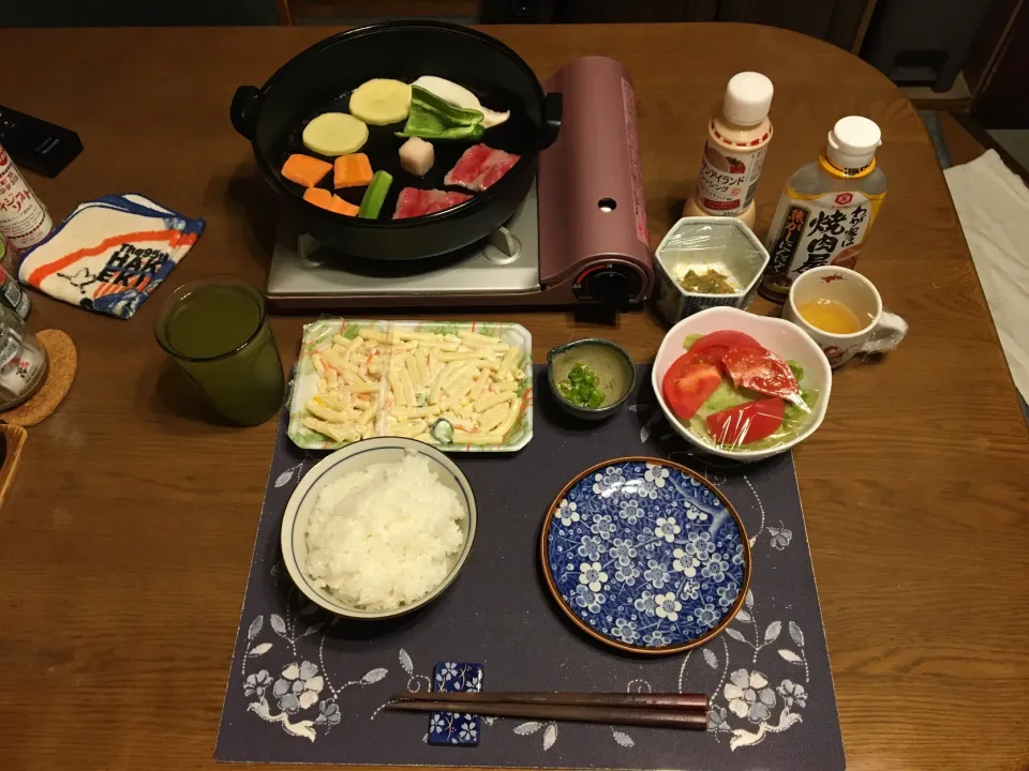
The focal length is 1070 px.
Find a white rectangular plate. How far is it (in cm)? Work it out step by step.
Pixel: (355, 326)
Edges: (297, 373), (531, 375)
Span in the image = √((531 − 297)² + (375 − 373)²) = 234 px
Actual span ≈ 19.5 cm
Depth = focal length × actual span / span in the image = 1070 × 19.5 / 234 = 89.2 cm
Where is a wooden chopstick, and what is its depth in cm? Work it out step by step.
Pixel: (560, 713)
Edges: (386, 704), (704, 720)
Span in the image = √((704 − 386)² + (720 − 704)²) = 318 px
Actual span ≈ 22.3 cm
Depth = focal length × actual span / span in the image = 1070 × 22.3 / 318 = 75.0 cm
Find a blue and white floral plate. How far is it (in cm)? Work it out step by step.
Pixel: (645, 556)
Edges: (551, 509), (742, 603)
Span in the image = √((742 − 551)² + (603 − 509)²) = 213 px
Actual span ≈ 15.9 cm
Depth = focal length × actual span / span in the image = 1070 × 15.9 / 213 = 79.9 cm
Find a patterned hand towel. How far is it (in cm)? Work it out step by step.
Pixel: (110, 253)
Edges: (23, 281), (203, 223)
Span in the image = √((203 − 23)² + (281 − 223)²) = 189 px
Actual span ≈ 17.1 cm
Depth = focal length × actual span / span in the image = 1070 × 17.1 / 189 = 96.8 cm
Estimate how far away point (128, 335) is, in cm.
93.0
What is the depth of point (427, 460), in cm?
80.9
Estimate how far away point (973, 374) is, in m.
0.898
